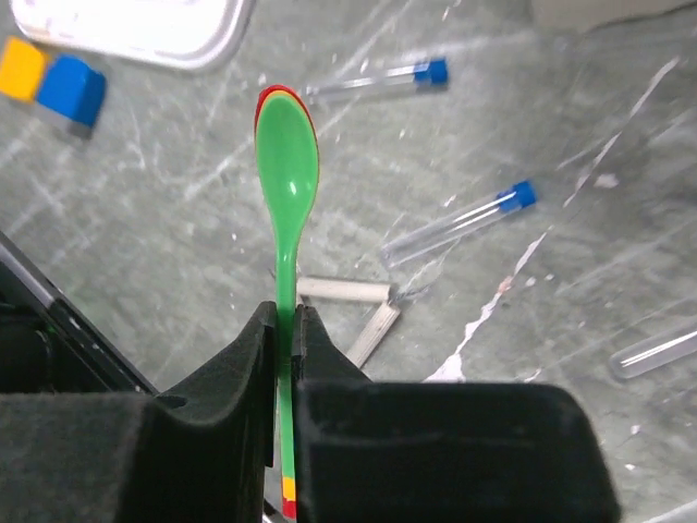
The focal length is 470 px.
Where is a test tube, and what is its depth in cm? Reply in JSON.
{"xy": [488, 211], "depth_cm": 24.8}
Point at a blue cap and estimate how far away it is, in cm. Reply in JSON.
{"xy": [430, 73], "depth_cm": 25.4}
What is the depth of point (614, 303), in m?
0.23
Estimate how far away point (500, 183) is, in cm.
24.7
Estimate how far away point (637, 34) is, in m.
0.23
